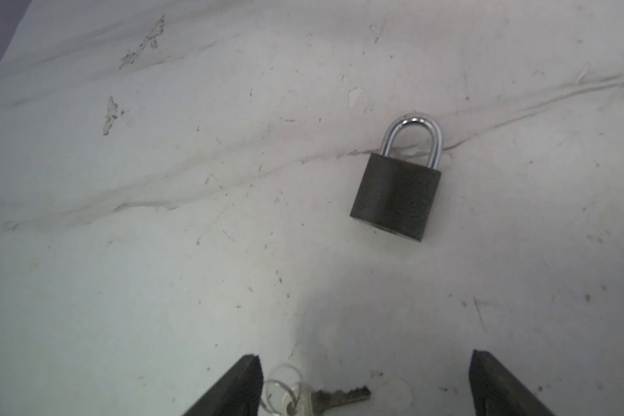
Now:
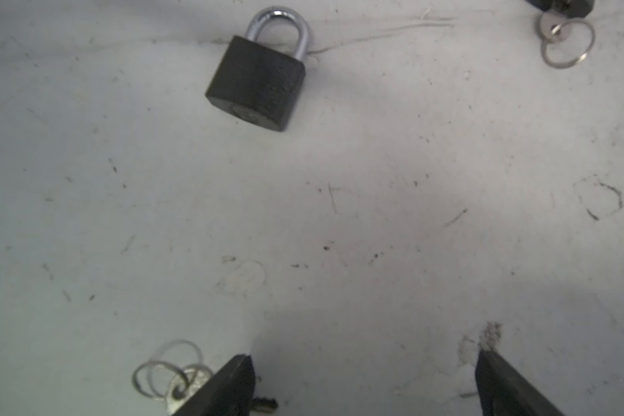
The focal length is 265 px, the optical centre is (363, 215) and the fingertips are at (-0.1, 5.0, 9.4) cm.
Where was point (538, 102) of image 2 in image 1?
out of view
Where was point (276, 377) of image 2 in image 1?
out of view
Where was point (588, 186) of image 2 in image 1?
out of view
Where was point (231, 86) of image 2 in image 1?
[373, 208]
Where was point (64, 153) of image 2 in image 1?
[246, 267]
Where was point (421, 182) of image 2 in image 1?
[595, 296]
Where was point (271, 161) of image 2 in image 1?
[410, 271]
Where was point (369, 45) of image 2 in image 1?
[510, 130]
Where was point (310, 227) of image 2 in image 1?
[457, 346]
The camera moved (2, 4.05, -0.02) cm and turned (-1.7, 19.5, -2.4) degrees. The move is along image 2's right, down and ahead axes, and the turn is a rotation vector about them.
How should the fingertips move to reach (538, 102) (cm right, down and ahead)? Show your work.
Same point in image 1: out of view, so can't triangulate
Depth ≈ 13.1 cm
Right of the camera ≈ 8.7 cm
Down from the camera ≈ -5.2 cm
From the fingertips = (right, down, depth) − fingertips = (8.7, -5.2, 13.1) − (-0.1, 5.0, 9.4) = (8.8, -10.2, 3.7) cm
Would the fingertips close on that exact spot? no
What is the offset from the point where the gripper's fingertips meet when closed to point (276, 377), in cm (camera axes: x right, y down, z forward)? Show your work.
Same point in image 1: out of view, so can't triangulate
Depth ≈ 10.1 cm
Right of the camera ≈ -3.3 cm
Down from the camera ≈ 5.8 cm
From the fingertips = (right, down, depth) − fingertips = (-3.3, 5.8, 10.1) − (-0.1, 5.0, 9.4) = (-3.2, 0.8, 0.7) cm
Would the fingertips close on that exact spot? maybe
